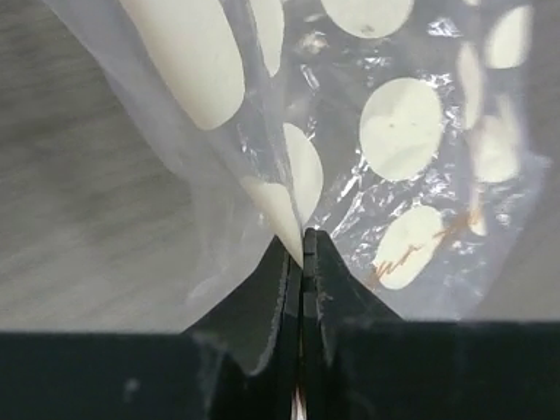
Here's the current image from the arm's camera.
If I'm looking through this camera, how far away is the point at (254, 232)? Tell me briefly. I'd say 243 mm.
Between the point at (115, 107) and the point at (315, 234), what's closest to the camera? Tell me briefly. The point at (315, 234) is closer to the camera.
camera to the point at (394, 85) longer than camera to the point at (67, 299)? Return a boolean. true
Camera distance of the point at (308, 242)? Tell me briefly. Maybe 130 mm.
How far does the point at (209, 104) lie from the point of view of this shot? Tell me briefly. 203 mm.
